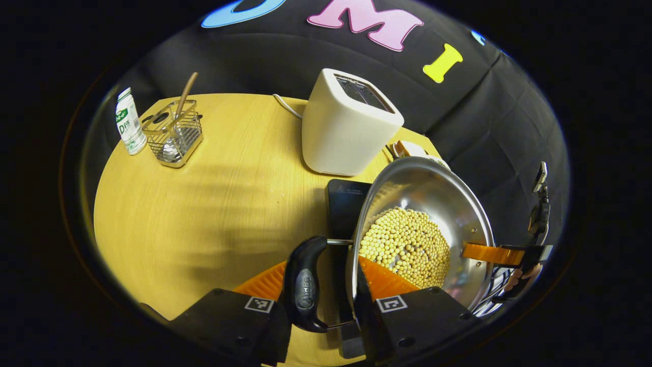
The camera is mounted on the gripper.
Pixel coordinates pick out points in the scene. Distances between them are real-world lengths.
Q1. Find the distance between the point at x=307, y=117 and the point at x=236, y=113.
A1. They're about 19.5 centimetres apart.

Q2. Find the distance between the point at x=345, y=142 and the point at x=199, y=130.
A2. They're about 27.4 centimetres apart.

Q3. Find the distance between the point at x=404, y=142 and the point at x=252, y=219.
A3. They're about 41.5 centimetres apart.

Q4. Find out if the point at x=199, y=130 is farther than 40 centimetres from the camera
A4. No.

Q5. Tell me which of the point at x=307, y=117 and the point at x=404, y=142 sits nearer to the lens.
A5. The nearer one is the point at x=307, y=117.

Q6. Give the depth of the point at x=252, y=219 relative to the camera.
A6. Approximately 21.4 centimetres.

